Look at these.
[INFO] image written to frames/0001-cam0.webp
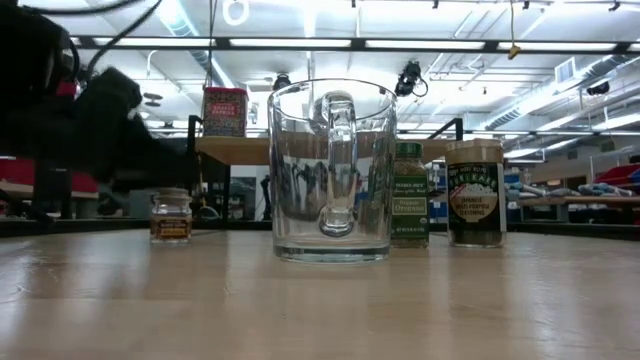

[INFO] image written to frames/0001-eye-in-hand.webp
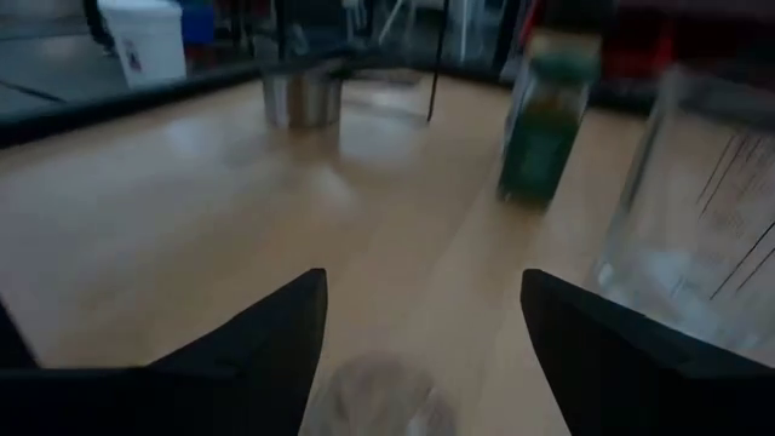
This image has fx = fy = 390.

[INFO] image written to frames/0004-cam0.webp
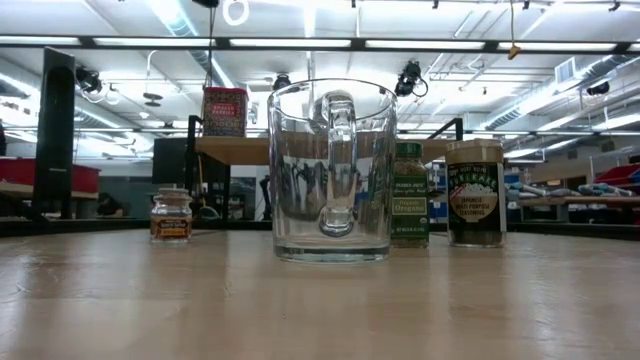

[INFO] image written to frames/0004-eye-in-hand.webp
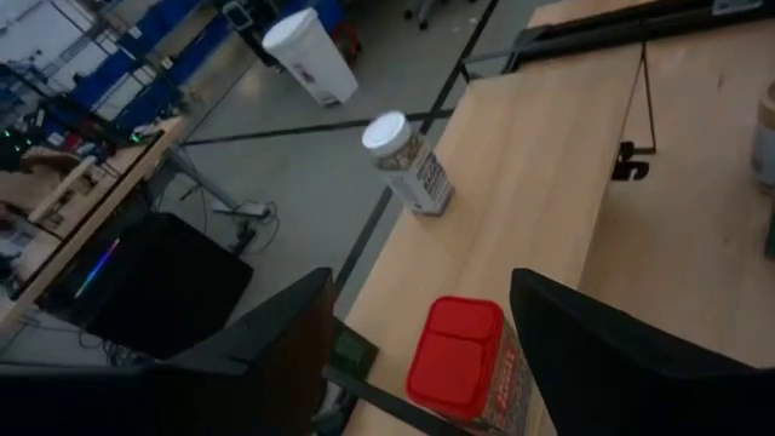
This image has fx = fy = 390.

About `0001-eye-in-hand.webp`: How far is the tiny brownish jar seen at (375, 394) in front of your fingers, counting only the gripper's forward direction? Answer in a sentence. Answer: Along the gripper's pointing direction, the tiny brownish jar seen at (375, 394) lies ahead of the fingertips by 0.032 m.
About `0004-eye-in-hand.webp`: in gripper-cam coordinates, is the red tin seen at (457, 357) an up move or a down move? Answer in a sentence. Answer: For the fingers to point right at the red tin seen at (457, 357), the wrist-cam view says move down.
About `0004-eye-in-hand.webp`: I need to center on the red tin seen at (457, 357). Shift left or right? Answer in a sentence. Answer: With respect to the fingers, the red tin seen at (457, 357) is located on the right.
